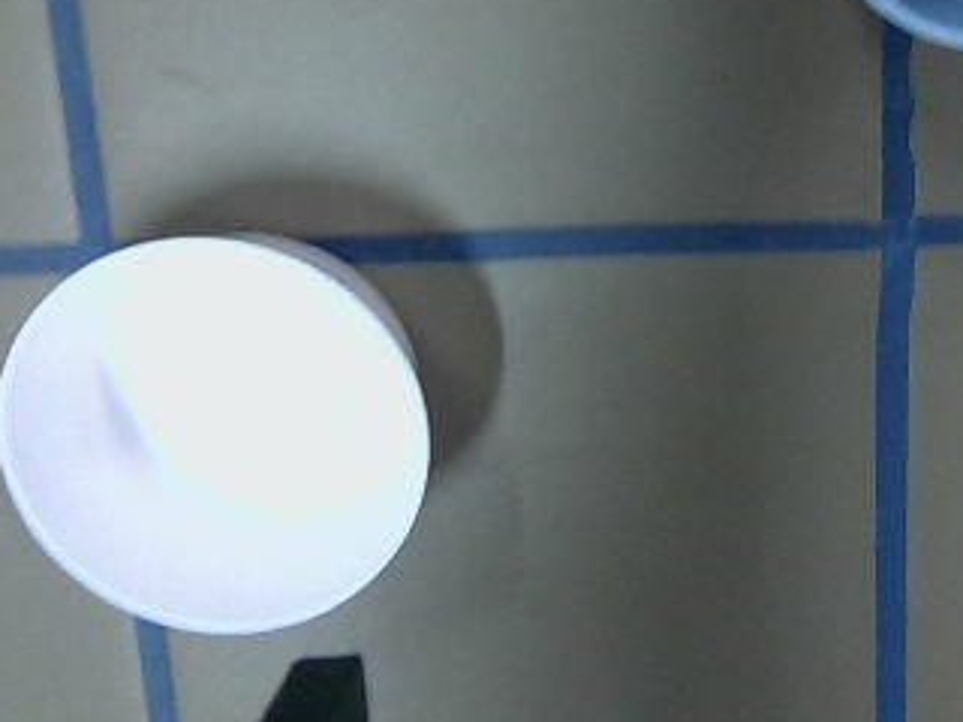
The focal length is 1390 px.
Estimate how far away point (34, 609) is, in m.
0.475
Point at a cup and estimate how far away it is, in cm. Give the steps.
Position in the image: (209, 419)
Endpoints: (212, 239), (212, 630)
Apparent size = 630 - 239 = 391 px
Real size ≈ 12.2 cm
Depth = focal length · real size / apparent size = 1390 · 12.2 / 391 = 43.4 cm
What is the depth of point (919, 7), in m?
0.382
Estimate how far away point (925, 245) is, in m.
0.444
